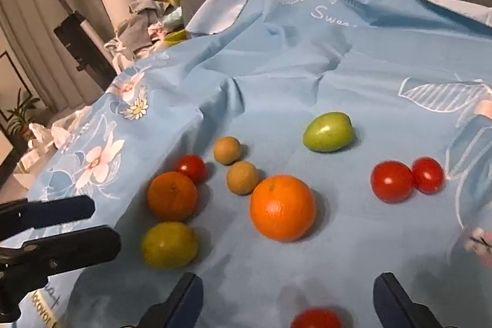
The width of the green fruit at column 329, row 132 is 4.4 cm.
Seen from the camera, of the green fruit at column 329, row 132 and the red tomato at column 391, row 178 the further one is the green fruit.
